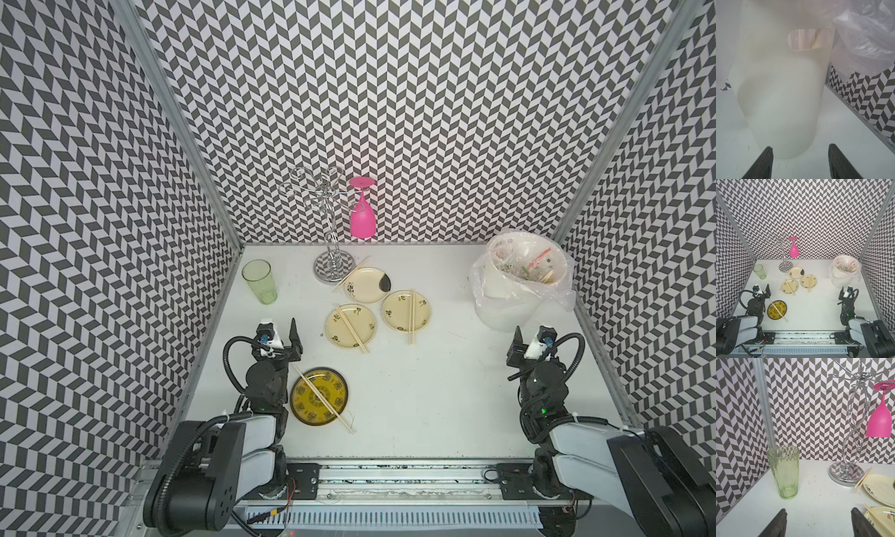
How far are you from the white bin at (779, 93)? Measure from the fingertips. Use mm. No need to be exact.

65 mm

